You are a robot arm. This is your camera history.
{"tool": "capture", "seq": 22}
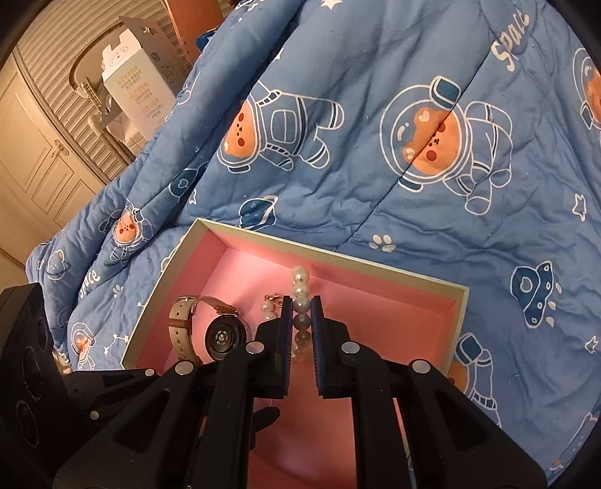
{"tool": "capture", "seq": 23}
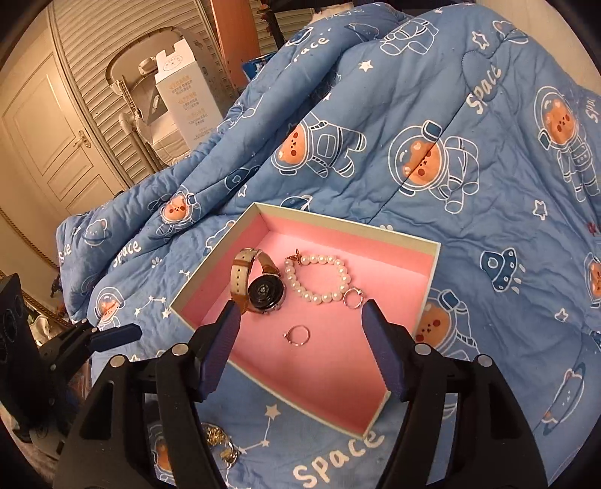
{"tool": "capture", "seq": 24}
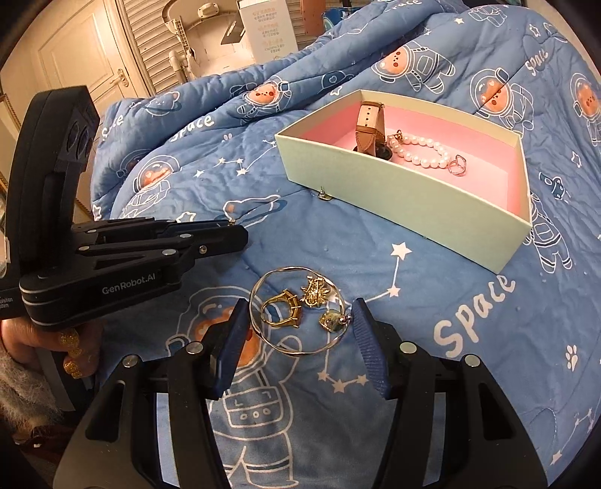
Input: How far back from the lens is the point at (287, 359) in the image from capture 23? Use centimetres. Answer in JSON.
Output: {"value_cm": 18.3}
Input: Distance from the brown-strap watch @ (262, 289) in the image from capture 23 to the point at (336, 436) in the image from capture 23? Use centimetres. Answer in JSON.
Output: {"value_cm": 15.4}
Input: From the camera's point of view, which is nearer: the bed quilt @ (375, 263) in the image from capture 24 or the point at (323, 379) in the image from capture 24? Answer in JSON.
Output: {"value": "point at (323, 379) in the image from capture 24"}
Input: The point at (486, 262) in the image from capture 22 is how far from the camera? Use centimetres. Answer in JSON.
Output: {"value_cm": 12.9}
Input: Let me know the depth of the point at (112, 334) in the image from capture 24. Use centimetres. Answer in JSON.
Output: {"value_cm": 12.7}
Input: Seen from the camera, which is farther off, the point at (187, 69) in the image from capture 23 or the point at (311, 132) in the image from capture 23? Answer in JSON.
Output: {"value": "point at (187, 69) in the image from capture 23"}
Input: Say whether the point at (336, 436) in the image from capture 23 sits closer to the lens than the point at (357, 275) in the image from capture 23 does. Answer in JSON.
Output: {"value": true}
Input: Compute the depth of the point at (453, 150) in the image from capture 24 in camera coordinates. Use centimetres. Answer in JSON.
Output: {"value_cm": 20.2}
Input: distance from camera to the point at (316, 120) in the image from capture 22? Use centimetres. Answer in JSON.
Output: {"value_cm": 14.5}
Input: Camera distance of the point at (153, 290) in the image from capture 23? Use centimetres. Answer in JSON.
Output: {"value_cm": 26.5}
